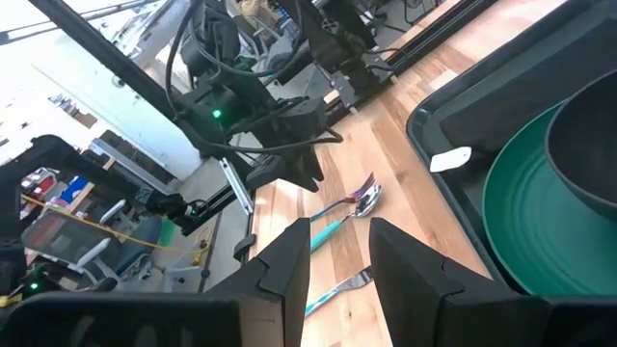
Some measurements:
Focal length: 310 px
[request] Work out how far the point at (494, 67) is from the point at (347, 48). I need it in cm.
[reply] 27.0 cm
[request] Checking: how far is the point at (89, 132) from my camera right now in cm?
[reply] 392.0 cm
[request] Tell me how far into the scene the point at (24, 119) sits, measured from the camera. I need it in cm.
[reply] 363.6 cm
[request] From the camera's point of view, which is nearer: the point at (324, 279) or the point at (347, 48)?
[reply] The point at (324, 279)
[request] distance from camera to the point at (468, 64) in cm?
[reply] 53.8 cm
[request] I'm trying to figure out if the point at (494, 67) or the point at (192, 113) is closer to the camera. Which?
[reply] The point at (192, 113)
